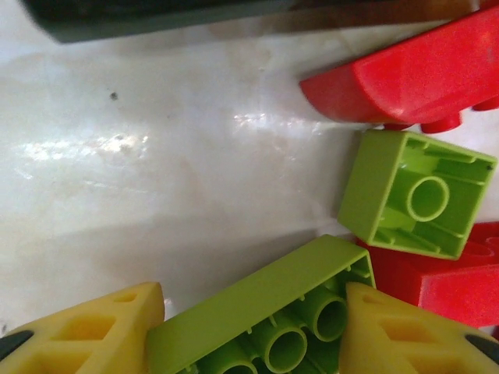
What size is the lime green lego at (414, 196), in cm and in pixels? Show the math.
True span ≈ 3.4 cm
Endpoints: (398, 249), (433, 138)
Span in pixels = √((433 − 398)² + (249 − 138)²) = 116 px
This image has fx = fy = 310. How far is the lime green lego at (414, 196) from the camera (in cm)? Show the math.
Depth = focal length × true span ÷ span in pixels = 310 × 3.4 ÷ 116 = 9.1 cm
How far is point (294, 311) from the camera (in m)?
0.09
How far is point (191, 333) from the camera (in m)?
0.08
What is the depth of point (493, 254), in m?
0.10
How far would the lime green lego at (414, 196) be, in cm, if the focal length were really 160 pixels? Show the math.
Depth = focal length × true span ÷ span in pixels = 160 × 3.4 ÷ 116 = 4.7 cm
